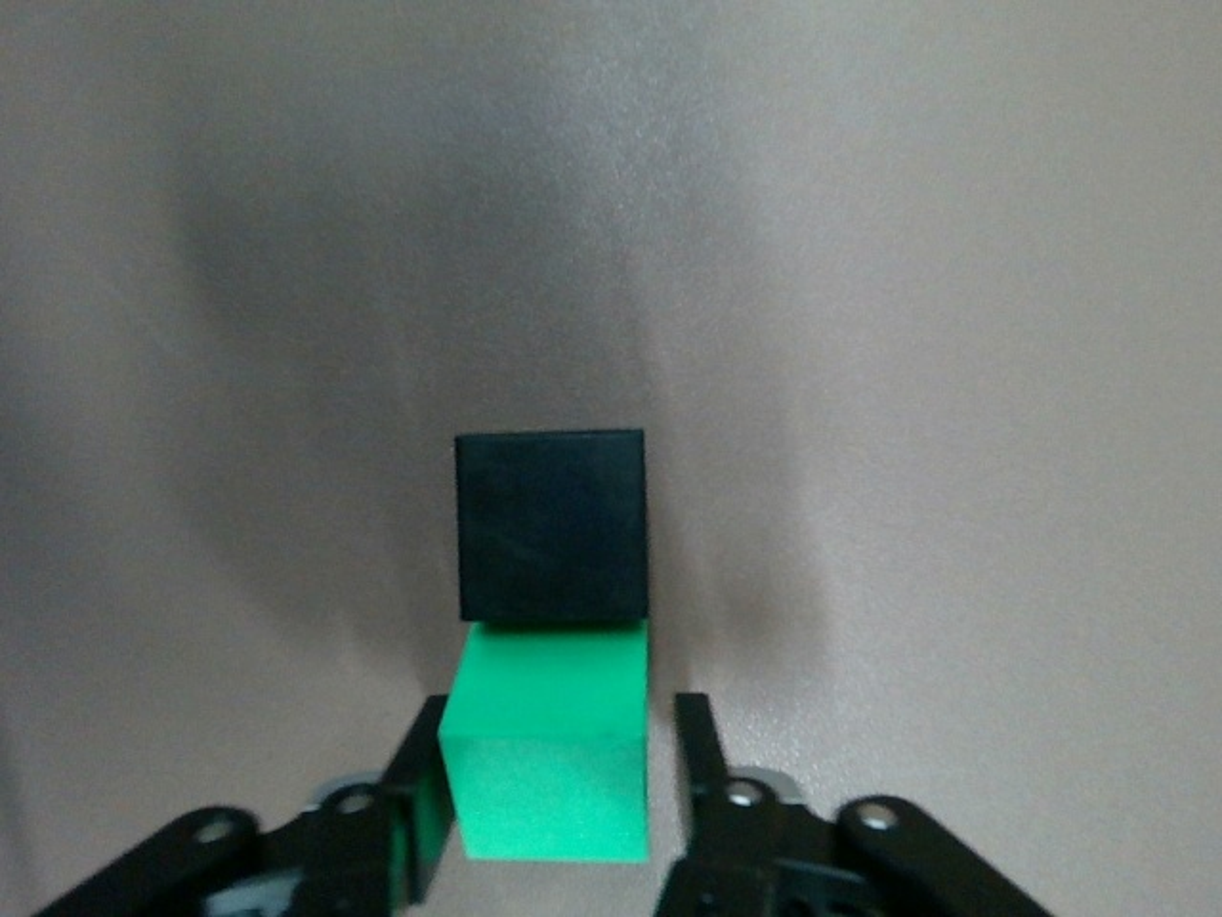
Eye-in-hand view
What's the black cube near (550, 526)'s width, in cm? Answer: 3 cm
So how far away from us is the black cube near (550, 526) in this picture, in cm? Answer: 13 cm
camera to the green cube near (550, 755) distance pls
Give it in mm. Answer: 124 mm
